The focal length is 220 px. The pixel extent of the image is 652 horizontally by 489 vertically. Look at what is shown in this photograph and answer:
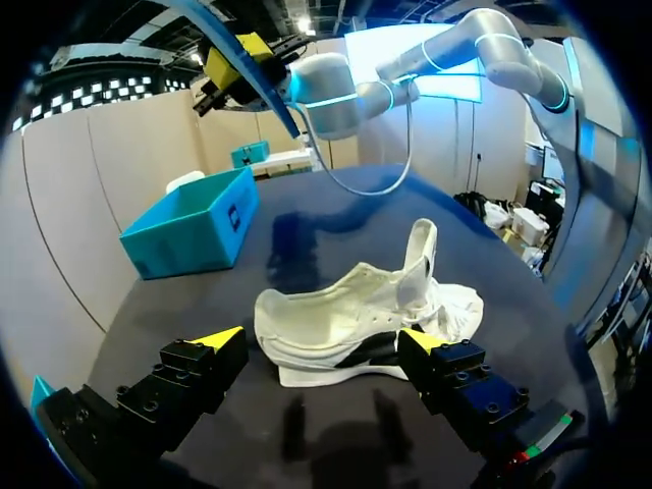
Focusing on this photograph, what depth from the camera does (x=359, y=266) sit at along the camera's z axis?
0.218 metres

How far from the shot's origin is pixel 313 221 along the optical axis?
562 millimetres

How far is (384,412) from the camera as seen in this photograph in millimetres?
184

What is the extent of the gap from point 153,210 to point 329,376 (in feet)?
2.128

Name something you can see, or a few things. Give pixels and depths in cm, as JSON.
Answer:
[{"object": "shoe", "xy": [336, 316], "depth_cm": 23.5}]

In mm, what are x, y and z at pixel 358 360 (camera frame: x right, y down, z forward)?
(34, 109, 191)

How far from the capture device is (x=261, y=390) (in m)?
0.220

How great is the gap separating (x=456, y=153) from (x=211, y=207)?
2407 mm

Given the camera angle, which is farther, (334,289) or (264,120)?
(264,120)

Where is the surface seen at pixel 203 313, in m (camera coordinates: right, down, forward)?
(-0.218, 0.114, 0.334)

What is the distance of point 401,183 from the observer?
73.9 cm

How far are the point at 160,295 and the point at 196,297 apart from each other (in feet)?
0.389

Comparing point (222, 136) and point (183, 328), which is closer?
point (183, 328)

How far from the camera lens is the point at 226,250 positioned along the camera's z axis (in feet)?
1.360

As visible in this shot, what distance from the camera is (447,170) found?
1984 millimetres

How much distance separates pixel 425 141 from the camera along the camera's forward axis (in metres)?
1.848

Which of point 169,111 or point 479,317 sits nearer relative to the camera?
point 479,317

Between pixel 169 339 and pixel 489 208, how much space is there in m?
2.599
